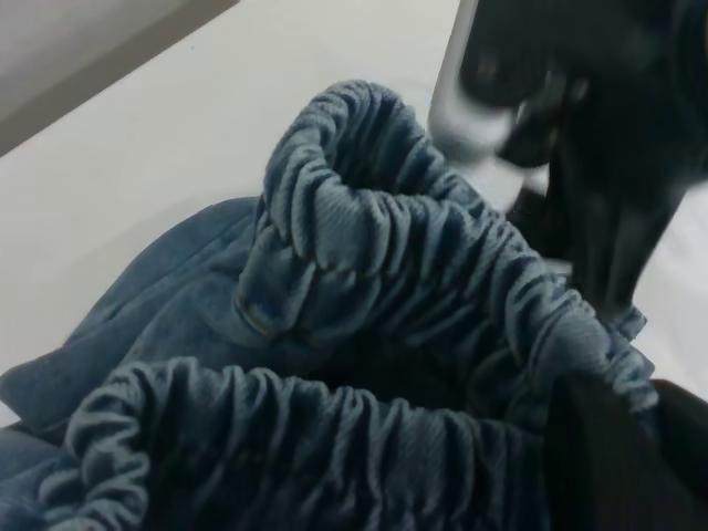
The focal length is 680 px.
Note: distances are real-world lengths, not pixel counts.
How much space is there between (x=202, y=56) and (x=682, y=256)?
33.5 cm

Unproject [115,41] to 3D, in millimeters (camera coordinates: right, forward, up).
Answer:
(-154, 429, 146)

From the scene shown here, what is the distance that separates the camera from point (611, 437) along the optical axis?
10.2 cm

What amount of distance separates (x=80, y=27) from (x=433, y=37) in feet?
0.734

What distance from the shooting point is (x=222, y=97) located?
40.4 cm

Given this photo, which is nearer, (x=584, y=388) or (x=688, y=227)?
(x=584, y=388)

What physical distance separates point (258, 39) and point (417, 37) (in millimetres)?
107

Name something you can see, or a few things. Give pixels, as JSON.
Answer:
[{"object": "waistband", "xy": [365, 277]}]

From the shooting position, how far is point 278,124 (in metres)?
0.409

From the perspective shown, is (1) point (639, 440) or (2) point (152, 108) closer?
(1) point (639, 440)

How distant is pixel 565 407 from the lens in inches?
4.55

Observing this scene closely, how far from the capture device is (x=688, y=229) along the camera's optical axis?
1.530ft

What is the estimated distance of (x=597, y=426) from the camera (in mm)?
105

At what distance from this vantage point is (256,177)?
0.396 m

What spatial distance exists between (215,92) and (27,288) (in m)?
0.153

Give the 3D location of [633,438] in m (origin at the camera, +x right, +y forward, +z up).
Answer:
(0.040, 0.102, -0.025)

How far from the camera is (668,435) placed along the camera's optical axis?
104 millimetres

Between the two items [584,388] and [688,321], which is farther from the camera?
[688,321]
